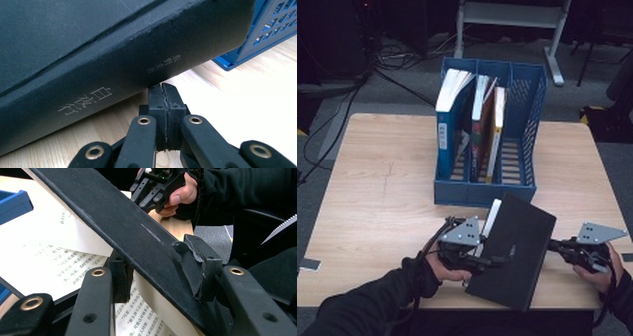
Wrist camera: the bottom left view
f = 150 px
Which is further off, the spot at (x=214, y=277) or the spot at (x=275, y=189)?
The spot at (x=275, y=189)

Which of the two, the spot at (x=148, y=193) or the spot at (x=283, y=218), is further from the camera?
The spot at (x=283, y=218)

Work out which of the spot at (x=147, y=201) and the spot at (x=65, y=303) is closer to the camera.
The spot at (x=65, y=303)

